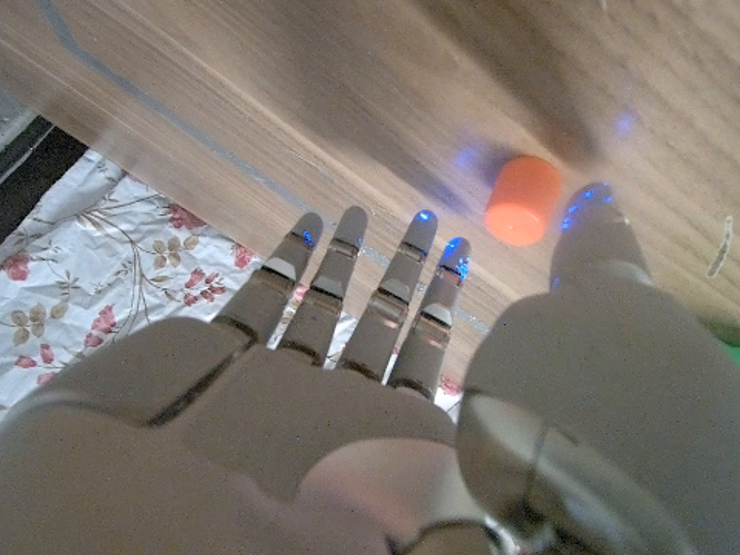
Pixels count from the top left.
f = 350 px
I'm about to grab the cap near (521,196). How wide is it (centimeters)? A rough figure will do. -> 3 centimeters
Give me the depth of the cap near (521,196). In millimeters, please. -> 140 millimeters
